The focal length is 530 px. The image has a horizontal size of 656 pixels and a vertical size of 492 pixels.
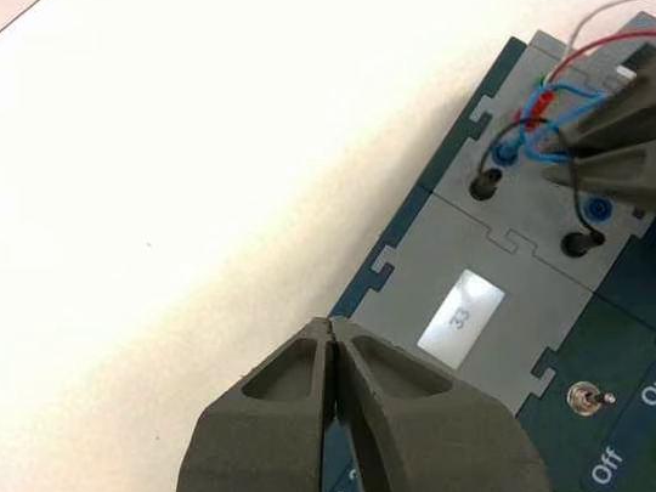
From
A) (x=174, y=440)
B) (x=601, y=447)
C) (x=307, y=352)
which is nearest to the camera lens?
(x=307, y=352)

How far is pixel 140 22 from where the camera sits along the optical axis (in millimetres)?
415

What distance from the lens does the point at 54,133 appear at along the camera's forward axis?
0.409m

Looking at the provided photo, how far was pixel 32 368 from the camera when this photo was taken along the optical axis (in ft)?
1.275

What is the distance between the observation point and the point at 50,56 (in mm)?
417

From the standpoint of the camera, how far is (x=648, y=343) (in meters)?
0.284

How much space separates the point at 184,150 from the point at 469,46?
228 millimetres

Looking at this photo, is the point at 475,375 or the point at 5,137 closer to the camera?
the point at 475,375

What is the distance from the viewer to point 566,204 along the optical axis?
294 mm

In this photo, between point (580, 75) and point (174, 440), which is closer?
point (580, 75)

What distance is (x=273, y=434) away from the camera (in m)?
0.077

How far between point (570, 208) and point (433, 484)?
256 mm

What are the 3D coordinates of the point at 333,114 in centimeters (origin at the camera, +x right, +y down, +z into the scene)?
(0.3, -9.9, 39.7)

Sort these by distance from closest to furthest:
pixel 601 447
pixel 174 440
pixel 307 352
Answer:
1. pixel 307 352
2. pixel 601 447
3. pixel 174 440

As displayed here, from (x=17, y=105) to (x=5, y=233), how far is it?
10.6 cm

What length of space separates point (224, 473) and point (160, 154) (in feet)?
1.198

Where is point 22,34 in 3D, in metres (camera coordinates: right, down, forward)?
(-0.254, -0.176, 0.421)

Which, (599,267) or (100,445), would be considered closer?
(599,267)

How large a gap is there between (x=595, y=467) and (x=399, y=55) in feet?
0.976

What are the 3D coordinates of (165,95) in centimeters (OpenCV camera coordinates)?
(-12.8, -11.8, 40.7)

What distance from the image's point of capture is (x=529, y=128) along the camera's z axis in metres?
0.281

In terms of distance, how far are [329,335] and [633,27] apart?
285mm

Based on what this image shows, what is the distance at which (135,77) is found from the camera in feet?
1.345
